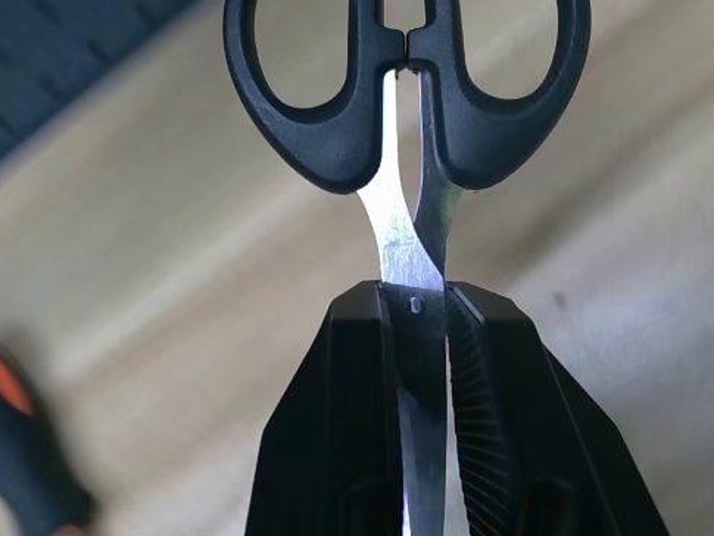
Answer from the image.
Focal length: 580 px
The spot at (x=159, y=402) lies at roughly 22 cm from the camera.
The spot at (x=641, y=64) lies at roughly 18 cm from the camera.
The difference in camera distance, the spot at (x=242, y=209) minus the spot at (x=454, y=326), is 14 cm.
